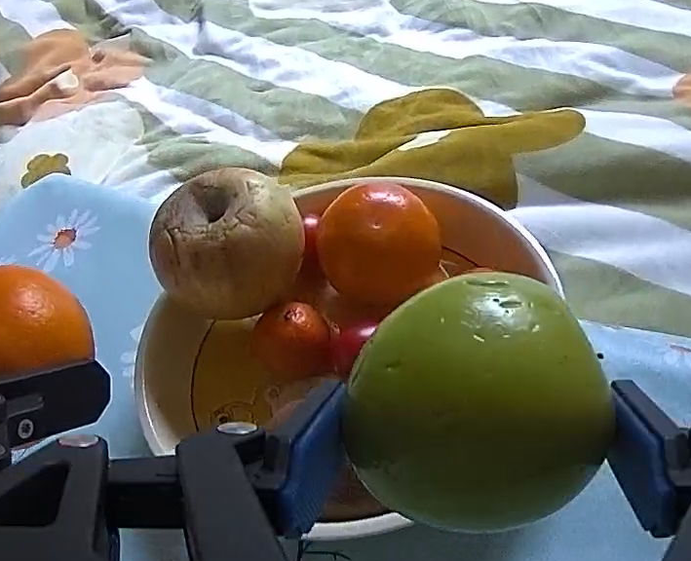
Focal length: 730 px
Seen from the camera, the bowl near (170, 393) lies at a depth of 34 cm.
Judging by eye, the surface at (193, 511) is 8 cm from the camera.
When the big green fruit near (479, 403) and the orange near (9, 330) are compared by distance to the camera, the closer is the big green fruit.
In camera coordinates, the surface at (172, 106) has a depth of 91 cm.
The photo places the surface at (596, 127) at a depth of 67 cm.
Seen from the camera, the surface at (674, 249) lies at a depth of 58 cm.
